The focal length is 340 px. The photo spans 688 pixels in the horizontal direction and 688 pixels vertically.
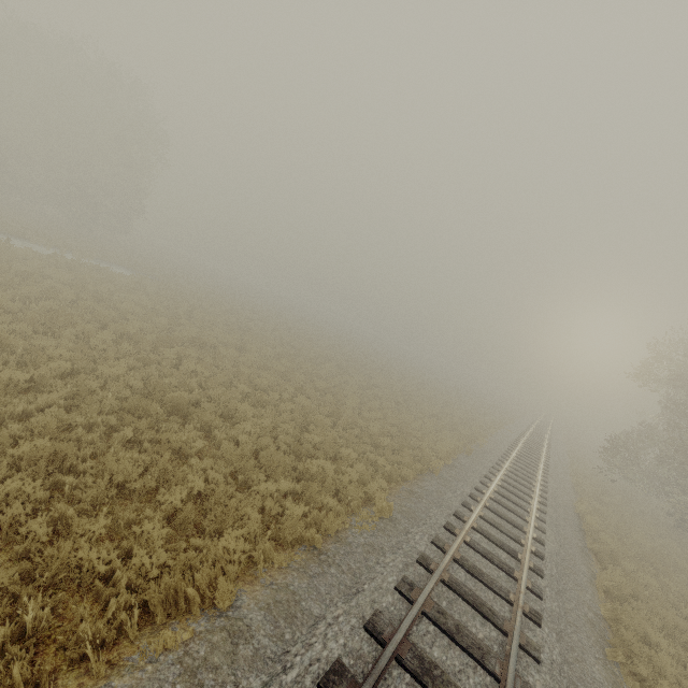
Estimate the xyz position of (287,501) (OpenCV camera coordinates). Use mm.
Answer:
(-1325, 3698, 8078)

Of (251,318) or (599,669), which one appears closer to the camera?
(599,669)

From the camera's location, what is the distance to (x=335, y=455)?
1195cm

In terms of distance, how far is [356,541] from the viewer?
7402 millimetres

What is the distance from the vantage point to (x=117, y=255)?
3409 cm

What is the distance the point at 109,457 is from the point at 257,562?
3464mm

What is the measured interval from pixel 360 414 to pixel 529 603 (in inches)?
443

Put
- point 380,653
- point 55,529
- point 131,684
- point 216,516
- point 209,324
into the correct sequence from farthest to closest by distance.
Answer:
point 209,324 → point 216,516 → point 55,529 → point 380,653 → point 131,684

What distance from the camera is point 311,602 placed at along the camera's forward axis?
5465mm

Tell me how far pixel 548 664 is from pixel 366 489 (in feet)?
17.0

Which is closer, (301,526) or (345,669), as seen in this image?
(345,669)

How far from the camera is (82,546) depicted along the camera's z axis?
489 centimetres

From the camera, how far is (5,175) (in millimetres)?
31203

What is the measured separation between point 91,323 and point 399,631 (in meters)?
14.2

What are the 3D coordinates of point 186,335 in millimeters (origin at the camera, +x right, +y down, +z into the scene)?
(-7575, -388, 16547)

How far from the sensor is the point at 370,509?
913cm

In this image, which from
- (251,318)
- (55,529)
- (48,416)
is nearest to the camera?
(55,529)

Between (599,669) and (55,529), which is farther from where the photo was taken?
(599,669)
